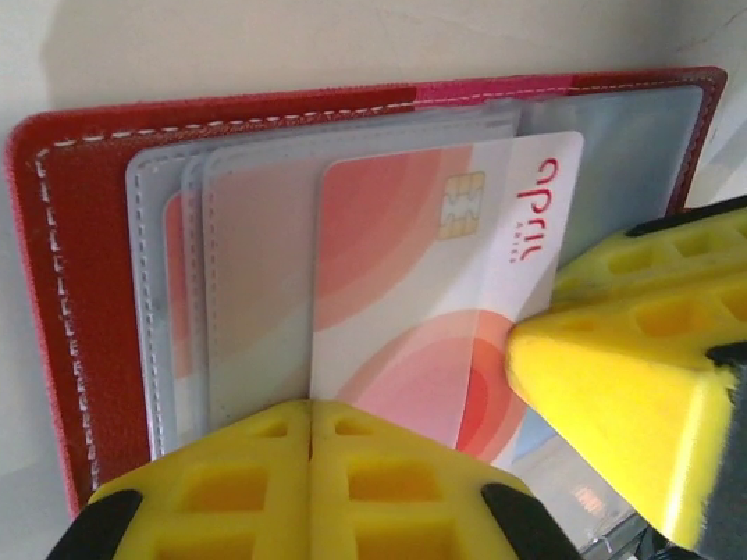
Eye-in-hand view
For the fingertips to be even with the white-and-red credit card at pixel [413, 268], the arm must advance 11 mm.
In camera coordinates, the card holder at pixel [66, 282] has a depth of 65 mm.
With respect to the gripper tips, the lateral displacement of the card holder at pixel [66, 282] is 30 mm to the left.
